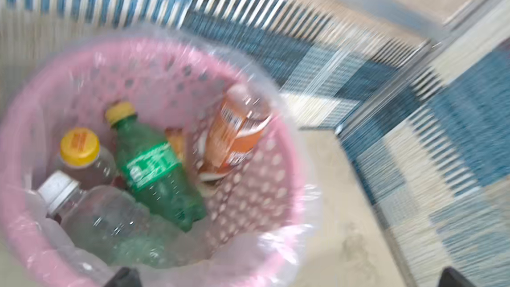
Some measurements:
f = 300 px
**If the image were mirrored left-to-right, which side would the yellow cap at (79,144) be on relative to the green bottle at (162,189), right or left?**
Right

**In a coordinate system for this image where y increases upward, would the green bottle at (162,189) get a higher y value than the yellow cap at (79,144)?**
No

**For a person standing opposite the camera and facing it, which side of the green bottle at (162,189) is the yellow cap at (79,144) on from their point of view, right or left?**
Right

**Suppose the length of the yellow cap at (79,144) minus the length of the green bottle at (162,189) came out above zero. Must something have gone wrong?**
Yes

